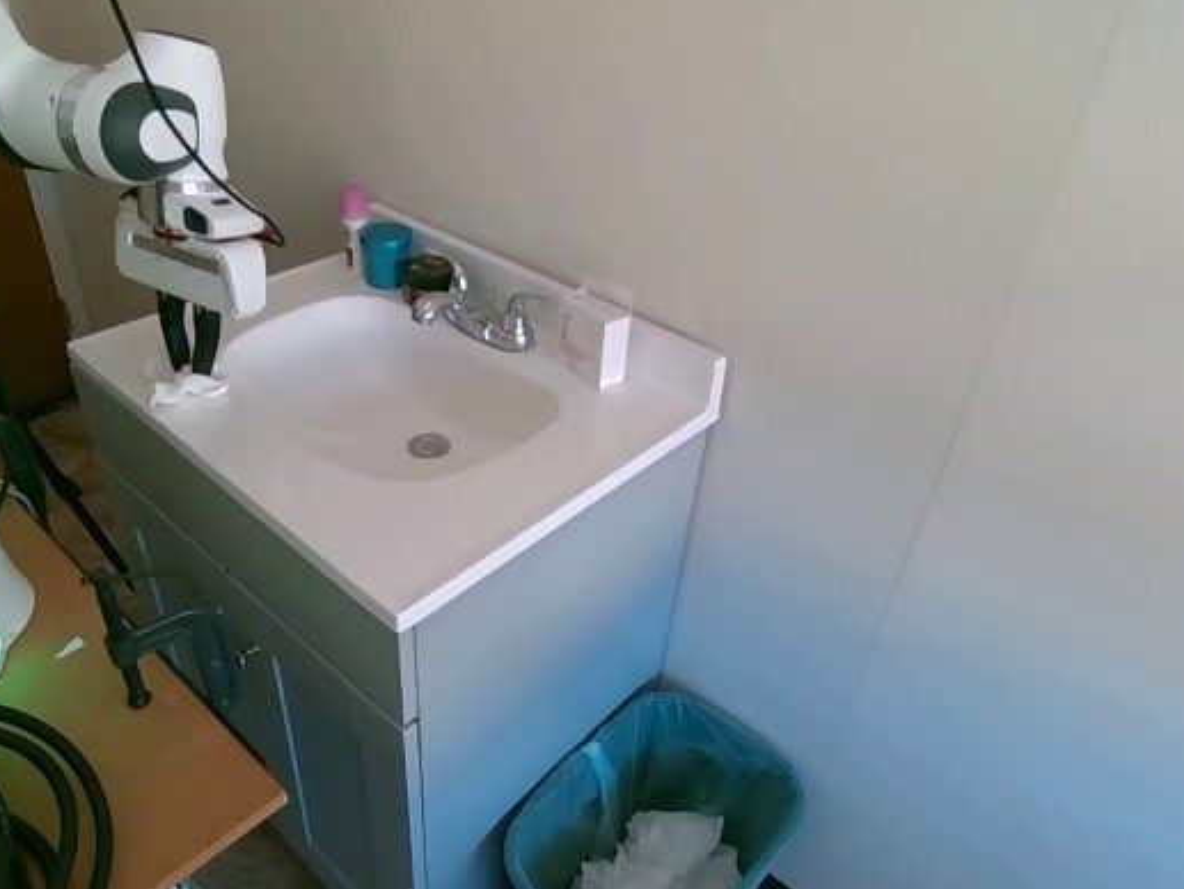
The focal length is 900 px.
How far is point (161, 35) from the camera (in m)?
0.82
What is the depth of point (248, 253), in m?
0.90
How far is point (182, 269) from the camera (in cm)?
92.7
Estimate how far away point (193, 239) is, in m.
0.89
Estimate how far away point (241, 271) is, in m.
0.89
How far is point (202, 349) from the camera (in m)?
0.96
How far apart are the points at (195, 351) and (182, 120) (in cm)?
25.2
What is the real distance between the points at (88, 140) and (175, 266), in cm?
18.0
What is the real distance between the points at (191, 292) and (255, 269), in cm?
8.0
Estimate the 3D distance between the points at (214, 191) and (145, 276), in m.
0.14
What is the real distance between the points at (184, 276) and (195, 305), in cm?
3.3
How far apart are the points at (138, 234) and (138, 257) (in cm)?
2.4
